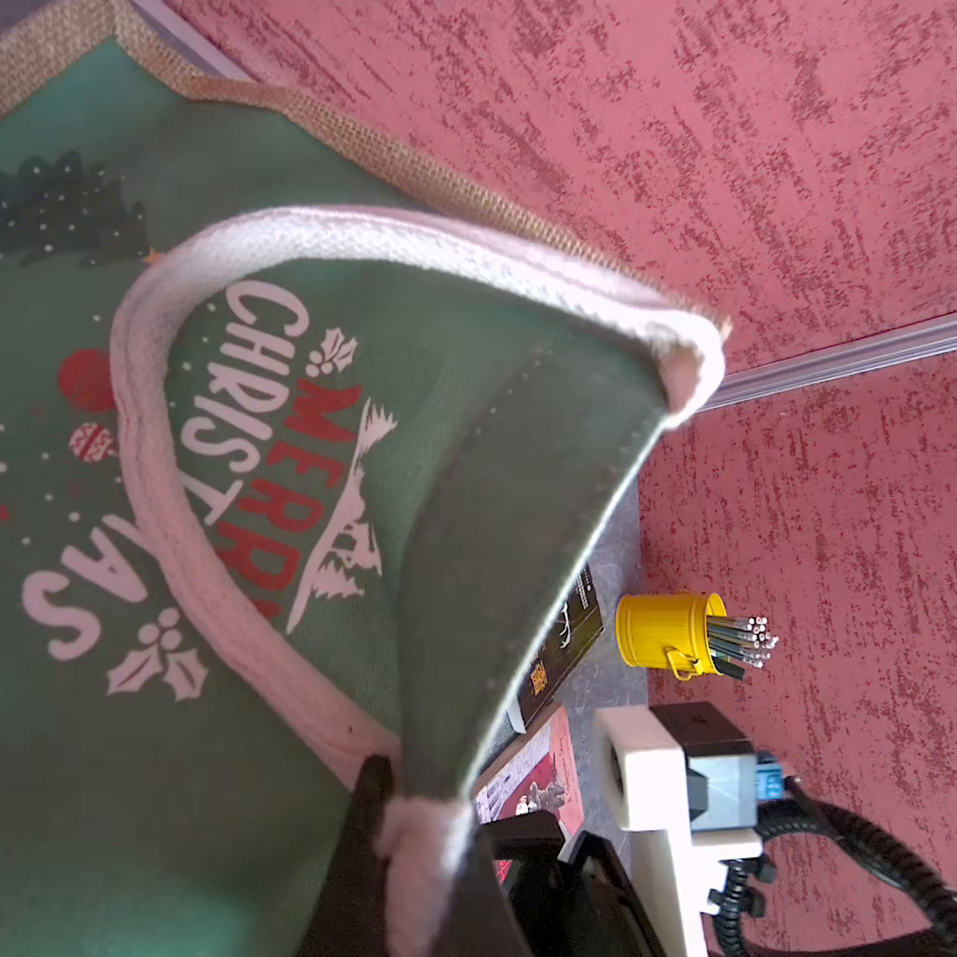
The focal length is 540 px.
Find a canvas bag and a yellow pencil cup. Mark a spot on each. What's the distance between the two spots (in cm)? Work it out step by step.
Canvas bag: pixel (22, 706), depth ≈ 11.2 cm
Yellow pencil cup: pixel (660, 623), depth ≈ 69.7 cm
Offset in the image plane ≈ 43.1 cm
Depth offset = 69.7 - 11.2 = 58.5 cm
Distance = √(offset in the image plane² + depth offset²) = √(43.1² + 58.5²) = 72.7 cm
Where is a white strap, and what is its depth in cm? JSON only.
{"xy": [272, 237], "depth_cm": 14.1}
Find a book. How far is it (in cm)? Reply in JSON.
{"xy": [580, 616], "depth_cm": 64.7}
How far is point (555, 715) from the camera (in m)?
0.578
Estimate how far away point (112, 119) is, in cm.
18.8
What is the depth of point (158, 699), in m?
0.117
